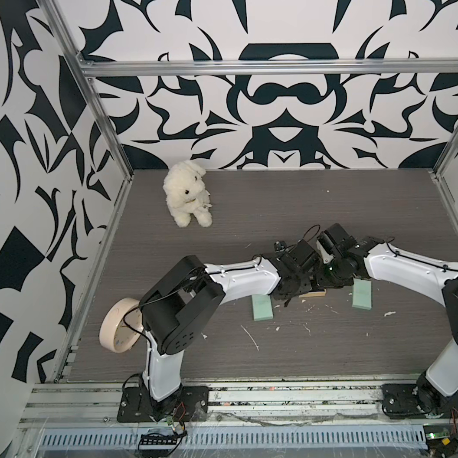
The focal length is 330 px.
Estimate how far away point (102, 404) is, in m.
0.77
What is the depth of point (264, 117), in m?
1.10
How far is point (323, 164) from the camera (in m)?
1.26
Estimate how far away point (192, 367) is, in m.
0.82
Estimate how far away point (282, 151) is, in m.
1.22
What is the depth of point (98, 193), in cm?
108.6
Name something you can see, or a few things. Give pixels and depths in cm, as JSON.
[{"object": "white plush bunny", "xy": [186, 195], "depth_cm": 94.1}]
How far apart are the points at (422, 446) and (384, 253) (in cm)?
45.3
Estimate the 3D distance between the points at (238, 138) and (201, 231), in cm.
35.3
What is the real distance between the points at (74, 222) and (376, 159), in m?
1.03
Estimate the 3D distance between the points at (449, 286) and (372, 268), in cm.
16.5
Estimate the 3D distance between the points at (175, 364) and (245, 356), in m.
0.28
